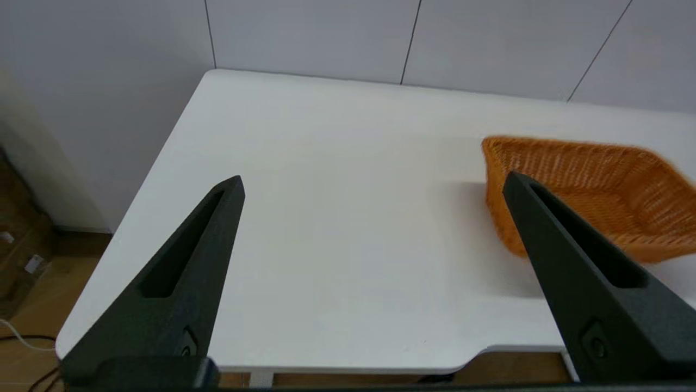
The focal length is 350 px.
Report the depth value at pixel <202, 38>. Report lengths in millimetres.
657 mm
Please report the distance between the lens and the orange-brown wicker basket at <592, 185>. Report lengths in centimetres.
56.8 cm
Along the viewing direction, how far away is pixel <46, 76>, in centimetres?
71.3 cm
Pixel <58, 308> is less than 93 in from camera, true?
yes
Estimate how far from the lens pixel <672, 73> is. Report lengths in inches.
29.9 in
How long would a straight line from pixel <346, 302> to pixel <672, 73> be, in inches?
34.8 in
